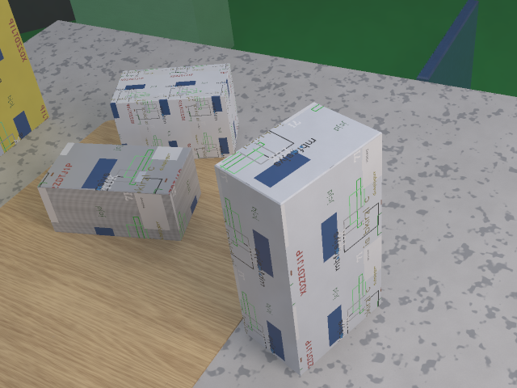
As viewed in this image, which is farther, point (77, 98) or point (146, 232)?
point (77, 98)

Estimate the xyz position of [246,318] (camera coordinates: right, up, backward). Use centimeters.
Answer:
(-0.9, -9.6, -53.8)

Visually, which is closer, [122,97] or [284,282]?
[284,282]

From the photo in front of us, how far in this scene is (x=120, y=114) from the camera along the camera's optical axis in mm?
706

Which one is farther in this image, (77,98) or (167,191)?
(77,98)

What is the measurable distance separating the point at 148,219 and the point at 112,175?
0.05 metres

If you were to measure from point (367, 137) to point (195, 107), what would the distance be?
28.3 centimetres

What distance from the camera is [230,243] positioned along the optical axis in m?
0.49

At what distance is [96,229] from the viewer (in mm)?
657

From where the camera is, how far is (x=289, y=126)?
0.47 meters

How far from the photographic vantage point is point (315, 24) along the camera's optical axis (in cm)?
278.5

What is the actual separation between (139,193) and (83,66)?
37.9 centimetres

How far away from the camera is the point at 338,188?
1.469 feet

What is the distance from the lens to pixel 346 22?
2.77m

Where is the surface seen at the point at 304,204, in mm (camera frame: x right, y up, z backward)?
(28, -7, -428)

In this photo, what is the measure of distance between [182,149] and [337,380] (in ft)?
0.86

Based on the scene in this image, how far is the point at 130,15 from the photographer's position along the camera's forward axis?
2.58 metres
